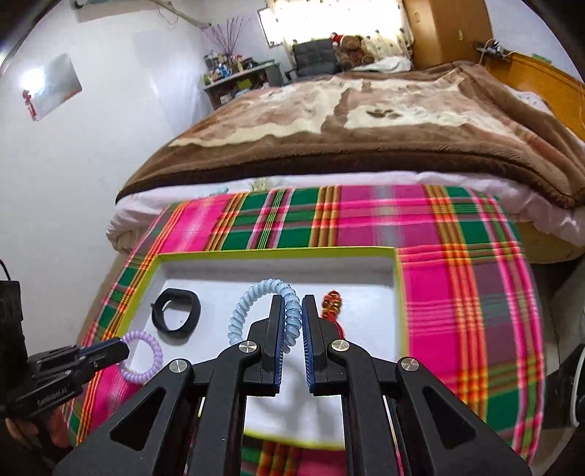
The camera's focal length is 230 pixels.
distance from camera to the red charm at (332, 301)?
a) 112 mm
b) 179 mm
b
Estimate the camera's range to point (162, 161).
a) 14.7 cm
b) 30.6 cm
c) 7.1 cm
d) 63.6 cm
d
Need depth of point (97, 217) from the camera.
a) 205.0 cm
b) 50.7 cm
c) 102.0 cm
c
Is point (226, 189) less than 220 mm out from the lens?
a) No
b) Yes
a
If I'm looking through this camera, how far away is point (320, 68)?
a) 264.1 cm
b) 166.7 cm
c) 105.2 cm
b
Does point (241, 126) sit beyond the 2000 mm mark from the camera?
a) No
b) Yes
a
